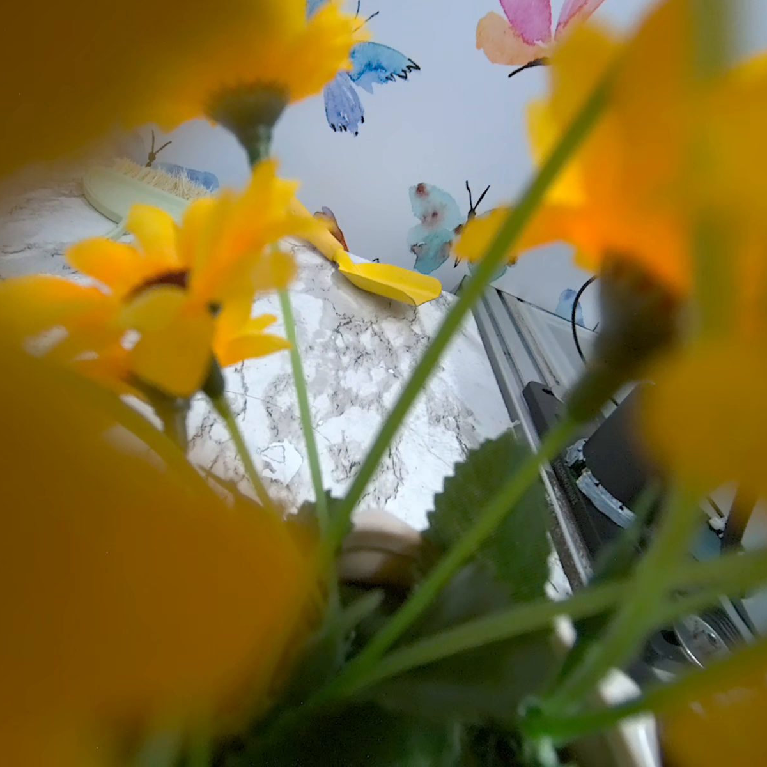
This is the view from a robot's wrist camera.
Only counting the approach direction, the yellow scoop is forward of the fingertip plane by 315 millimeters.
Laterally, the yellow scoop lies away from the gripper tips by 58 millimeters right.
